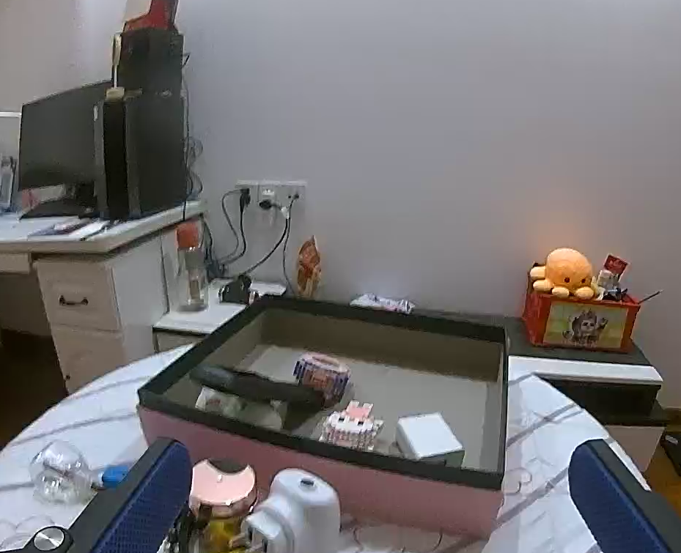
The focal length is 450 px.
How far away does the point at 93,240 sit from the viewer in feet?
3.252

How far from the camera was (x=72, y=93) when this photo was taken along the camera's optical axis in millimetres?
1306

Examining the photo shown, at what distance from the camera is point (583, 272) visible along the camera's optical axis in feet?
3.637

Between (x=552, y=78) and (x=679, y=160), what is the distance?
0.499 meters

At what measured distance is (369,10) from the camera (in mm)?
1203

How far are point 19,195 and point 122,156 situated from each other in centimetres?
93.2

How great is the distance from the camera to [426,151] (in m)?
1.300

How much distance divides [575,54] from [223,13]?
111.5cm

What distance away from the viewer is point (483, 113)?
1.230 metres

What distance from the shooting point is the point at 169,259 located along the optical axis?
4.181 feet

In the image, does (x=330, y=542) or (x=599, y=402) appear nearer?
(x=330, y=542)

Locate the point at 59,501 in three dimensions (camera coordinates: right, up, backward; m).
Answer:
(-0.215, -0.160, -0.259)

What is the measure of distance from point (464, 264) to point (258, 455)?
1185 mm

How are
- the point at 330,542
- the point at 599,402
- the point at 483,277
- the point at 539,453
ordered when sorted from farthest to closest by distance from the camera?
the point at 483,277 > the point at 599,402 > the point at 539,453 > the point at 330,542

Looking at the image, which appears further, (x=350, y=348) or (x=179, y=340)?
(x=179, y=340)

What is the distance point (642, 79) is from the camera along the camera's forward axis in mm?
1077

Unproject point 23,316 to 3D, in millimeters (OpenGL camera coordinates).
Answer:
(-1636, -165, -1899)

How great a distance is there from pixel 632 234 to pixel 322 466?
1.365 metres

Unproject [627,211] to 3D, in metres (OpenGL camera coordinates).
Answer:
(0.894, 0.225, -1.211)

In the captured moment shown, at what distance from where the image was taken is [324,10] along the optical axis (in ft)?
4.030

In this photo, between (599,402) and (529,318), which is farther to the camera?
(529,318)

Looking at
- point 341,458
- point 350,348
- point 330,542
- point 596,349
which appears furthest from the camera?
point 596,349

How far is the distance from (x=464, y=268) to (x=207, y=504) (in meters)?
1.250
